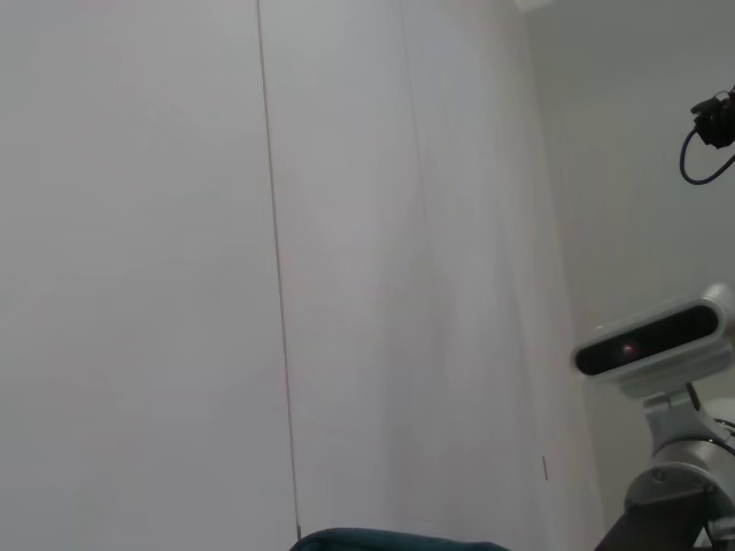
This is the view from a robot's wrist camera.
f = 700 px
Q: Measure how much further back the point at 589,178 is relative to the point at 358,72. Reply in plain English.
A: Seen from the camera, the point at 589,178 lies further off than the point at 358,72 by about 746 millimetres.
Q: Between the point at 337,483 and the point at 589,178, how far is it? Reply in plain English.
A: The direct distance between the point at 589,178 and the point at 337,483 works out to 1213 millimetres.
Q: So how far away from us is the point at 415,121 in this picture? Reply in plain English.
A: The distance between the lens and the point at 415,121 is 1073 millimetres.
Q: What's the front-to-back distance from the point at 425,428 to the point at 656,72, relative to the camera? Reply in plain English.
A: Behind the point at 425,428, at a greater camera distance, sits the point at 656,72, by 728 millimetres.
